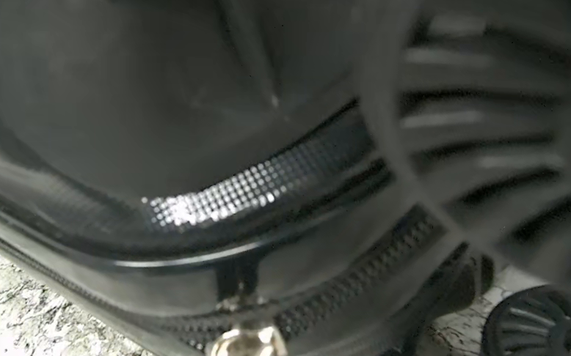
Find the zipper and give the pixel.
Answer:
(355, 269)

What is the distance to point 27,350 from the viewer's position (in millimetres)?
269

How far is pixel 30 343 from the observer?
0.891 ft

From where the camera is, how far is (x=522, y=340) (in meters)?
0.136

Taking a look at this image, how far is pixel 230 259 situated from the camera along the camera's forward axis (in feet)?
0.277

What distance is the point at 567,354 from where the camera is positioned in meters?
0.131

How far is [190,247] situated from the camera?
85 millimetres

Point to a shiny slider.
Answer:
[246,352]

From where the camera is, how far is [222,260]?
84 mm
